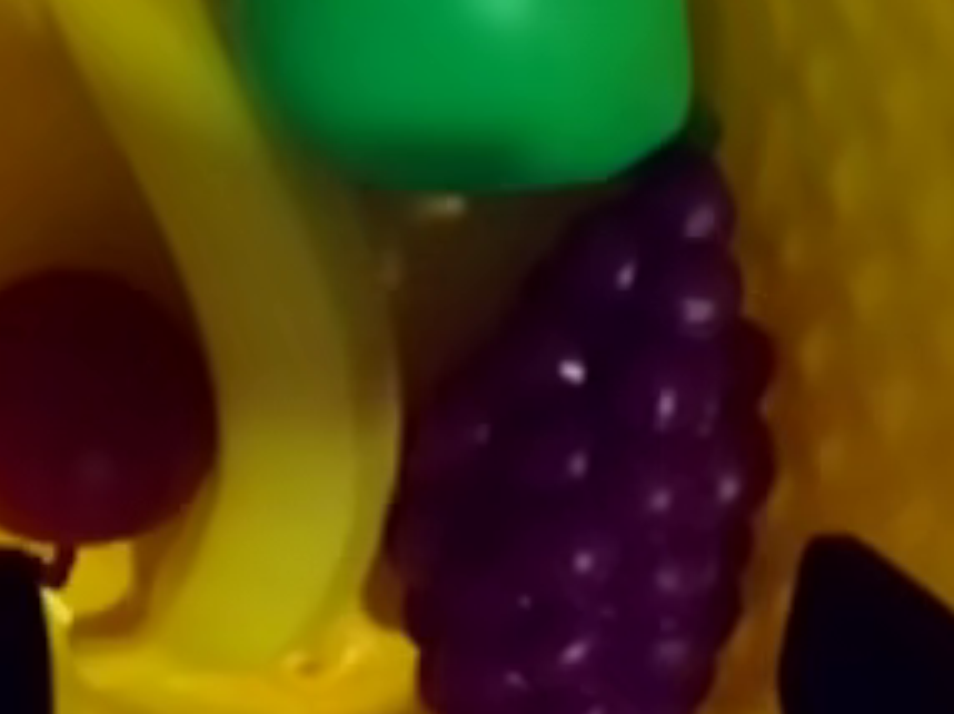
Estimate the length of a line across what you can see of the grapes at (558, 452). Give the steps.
True size ≈ 6.1 cm
Opposite edges: (426, 420), (767, 503)
Apparent size = √((767 − 426)² + (503 − 420)²) = 351 px
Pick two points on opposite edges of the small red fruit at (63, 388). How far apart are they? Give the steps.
True size ≈ 4.8 cm
Opposite edges: (6, 288), (145, 531)
Apparent size = √((145 − 6)² + (531 − 288)²) = 280 px
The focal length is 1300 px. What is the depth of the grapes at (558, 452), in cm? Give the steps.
Distance = focal length × true size ÷ apparent size = 1300 × 6.1 ÷ 351 = 22.6 cm
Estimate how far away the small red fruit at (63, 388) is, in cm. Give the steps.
Distance = focal length × true size ÷ apparent size = 1300 × 4.8 ÷ 280 = 22.3 cm
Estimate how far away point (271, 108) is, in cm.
19.7
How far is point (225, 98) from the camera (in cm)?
20.2
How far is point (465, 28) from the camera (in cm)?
17.5
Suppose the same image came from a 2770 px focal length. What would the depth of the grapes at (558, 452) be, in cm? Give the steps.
Distance = focal length × true size ÷ apparent size = 2770 × 6.1 ÷ 351 = 48.1 cm
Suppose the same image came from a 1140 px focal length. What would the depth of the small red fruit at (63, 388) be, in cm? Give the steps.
Distance = focal length × true size ÷ apparent size = 1140 × 4.8 ÷ 280 = 19.5 cm
